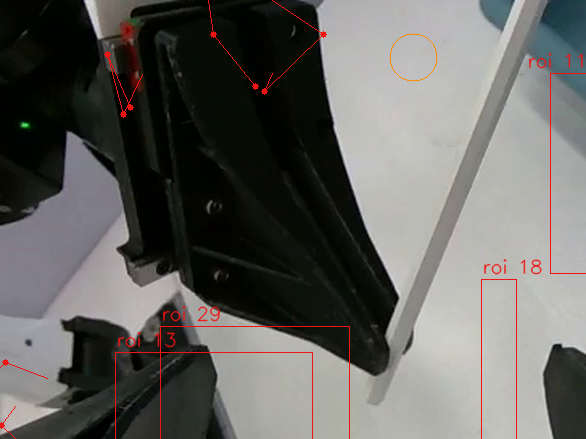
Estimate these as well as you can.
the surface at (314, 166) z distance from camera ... 21.7 centimeters
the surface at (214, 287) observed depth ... 23.5 centimeters
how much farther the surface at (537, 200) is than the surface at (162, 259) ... 22.4 centimeters
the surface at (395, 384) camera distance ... 49.5 centimeters
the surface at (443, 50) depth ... 58.1 centimeters
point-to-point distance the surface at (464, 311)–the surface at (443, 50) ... 25.0 centimeters
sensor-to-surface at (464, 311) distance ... 47.4 centimeters
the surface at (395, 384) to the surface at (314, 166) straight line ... 32.5 centimeters
